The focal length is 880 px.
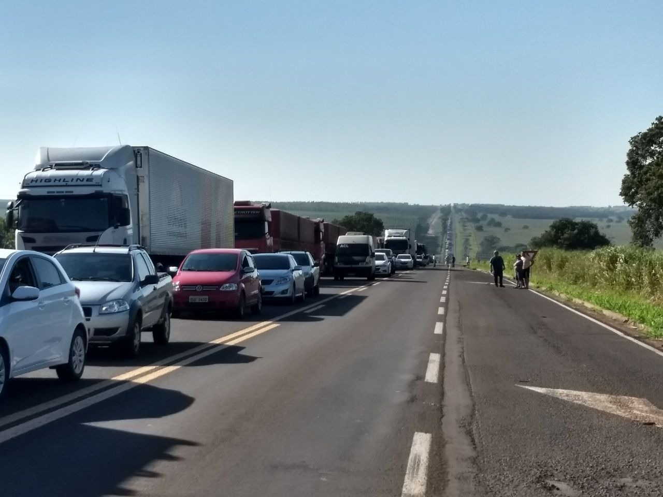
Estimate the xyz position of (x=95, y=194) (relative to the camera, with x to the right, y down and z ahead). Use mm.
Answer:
(-5830, -1322, 21656)

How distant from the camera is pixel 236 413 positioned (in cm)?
838

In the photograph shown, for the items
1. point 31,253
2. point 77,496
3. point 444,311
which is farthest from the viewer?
point 444,311

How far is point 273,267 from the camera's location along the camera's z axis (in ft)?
84.9

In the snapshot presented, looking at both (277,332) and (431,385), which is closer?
(431,385)

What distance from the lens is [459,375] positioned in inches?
450

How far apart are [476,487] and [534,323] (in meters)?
14.8

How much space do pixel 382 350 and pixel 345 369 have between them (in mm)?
2433

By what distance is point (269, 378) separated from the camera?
10.8 meters

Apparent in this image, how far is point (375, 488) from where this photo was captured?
5809 millimetres

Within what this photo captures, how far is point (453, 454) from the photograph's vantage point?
6816 millimetres

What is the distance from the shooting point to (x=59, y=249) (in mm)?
21734

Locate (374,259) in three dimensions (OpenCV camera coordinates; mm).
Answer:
(2427, 625, 49281)

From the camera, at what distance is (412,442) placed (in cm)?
723

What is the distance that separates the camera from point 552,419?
27.6 ft

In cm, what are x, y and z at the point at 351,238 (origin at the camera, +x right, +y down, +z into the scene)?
(112, -53, 4822)

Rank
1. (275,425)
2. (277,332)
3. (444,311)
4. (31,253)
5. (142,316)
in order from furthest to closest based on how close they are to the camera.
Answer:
1. (444,311)
2. (277,332)
3. (142,316)
4. (31,253)
5. (275,425)

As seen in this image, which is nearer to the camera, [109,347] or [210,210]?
[109,347]

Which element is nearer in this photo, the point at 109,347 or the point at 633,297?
the point at 109,347

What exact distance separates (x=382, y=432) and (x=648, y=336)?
11.6m

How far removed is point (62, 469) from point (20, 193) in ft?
55.9

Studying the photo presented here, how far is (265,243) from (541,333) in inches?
832

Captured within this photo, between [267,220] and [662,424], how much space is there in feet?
101
